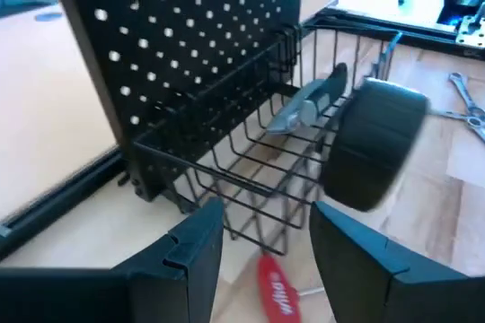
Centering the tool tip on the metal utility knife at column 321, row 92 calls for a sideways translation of 8.9 centimetres right.
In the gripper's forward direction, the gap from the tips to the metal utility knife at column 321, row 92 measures 27.4 centimetres.
